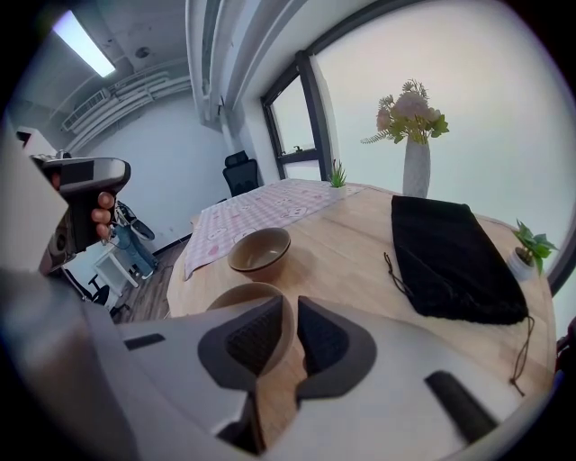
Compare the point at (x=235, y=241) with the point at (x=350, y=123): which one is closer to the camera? Closer: the point at (x=235, y=241)
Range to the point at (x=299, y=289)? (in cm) Depth: 20.3cm.
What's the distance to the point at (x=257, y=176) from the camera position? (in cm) 184.7cm or so.
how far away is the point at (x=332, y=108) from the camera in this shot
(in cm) That's 82.6cm.
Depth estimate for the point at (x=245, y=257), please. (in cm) The depth is 26.3cm.
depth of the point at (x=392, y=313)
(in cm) The depth is 13.0cm.
